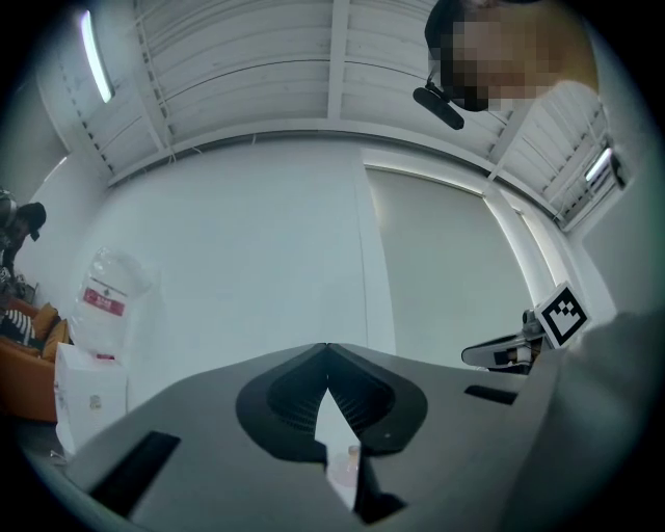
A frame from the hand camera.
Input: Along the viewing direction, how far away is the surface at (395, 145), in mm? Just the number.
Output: 1095
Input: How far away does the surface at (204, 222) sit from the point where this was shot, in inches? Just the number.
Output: 25.5
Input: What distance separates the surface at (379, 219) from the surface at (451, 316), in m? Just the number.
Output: 0.633
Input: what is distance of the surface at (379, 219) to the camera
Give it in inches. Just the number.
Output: 34.0
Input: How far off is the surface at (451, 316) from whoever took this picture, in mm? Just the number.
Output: 615
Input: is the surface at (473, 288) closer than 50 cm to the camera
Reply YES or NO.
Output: NO.
